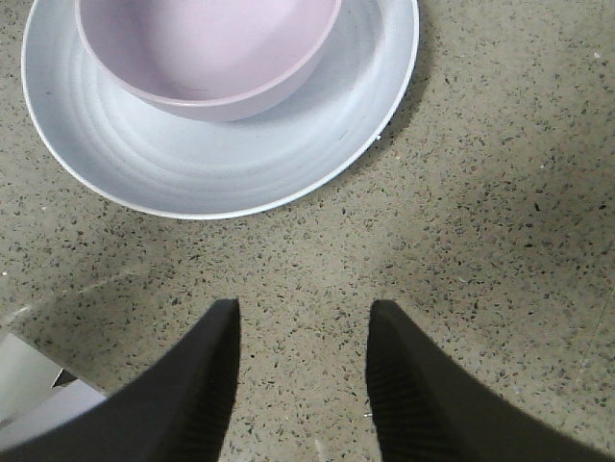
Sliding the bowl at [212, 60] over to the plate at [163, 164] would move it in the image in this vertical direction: down.
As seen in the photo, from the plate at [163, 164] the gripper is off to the right.
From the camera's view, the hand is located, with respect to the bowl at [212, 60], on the right.
